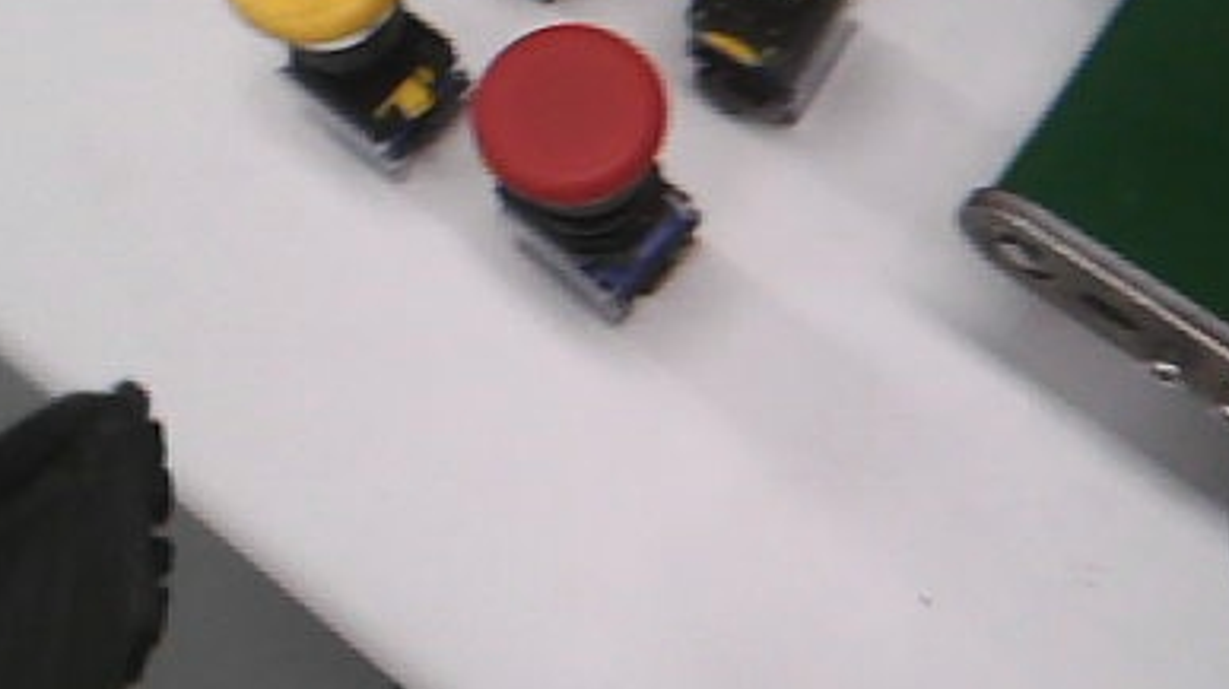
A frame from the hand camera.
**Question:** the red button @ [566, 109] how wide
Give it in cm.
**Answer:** 3.7 cm.

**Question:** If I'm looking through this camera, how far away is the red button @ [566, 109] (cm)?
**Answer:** 29.9 cm.

